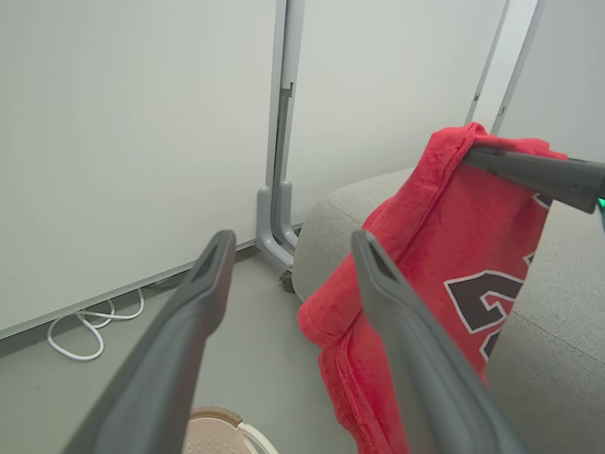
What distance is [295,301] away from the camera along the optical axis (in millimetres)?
816

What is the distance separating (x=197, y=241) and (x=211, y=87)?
0.361 m

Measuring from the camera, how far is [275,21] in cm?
64.5

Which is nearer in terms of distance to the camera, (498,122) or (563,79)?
(563,79)

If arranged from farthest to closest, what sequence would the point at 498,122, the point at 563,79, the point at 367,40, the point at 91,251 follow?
1. the point at 498,122
2. the point at 563,79
3. the point at 367,40
4. the point at 91,251

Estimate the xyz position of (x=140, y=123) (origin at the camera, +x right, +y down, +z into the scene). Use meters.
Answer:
(-0.299, -0.191, 0.563)

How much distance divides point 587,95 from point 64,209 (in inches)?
63.83

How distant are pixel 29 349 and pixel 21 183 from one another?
0.362 m

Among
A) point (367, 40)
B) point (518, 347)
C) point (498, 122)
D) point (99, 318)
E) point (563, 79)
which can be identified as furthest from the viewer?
point (498, 122)

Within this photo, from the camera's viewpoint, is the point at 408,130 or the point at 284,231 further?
the point at 408,130

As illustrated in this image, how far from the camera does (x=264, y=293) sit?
2.740 feet

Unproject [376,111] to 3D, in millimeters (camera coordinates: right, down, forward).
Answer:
(242, -378, 993)

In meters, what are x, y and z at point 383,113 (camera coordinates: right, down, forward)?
(0.272, -0.380, 1.021)

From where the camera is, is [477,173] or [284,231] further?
[284,231]

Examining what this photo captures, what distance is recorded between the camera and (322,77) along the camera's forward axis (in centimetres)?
79.3

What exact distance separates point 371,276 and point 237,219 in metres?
0.771

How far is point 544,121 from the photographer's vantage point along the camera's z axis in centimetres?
120.2

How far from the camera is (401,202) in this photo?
0.716ft

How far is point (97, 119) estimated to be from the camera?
514 mm

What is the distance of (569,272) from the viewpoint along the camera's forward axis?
0.394 metres

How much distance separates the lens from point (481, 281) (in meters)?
0.208

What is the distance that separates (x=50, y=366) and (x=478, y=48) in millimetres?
1668

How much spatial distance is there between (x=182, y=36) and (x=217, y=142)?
21.4cm
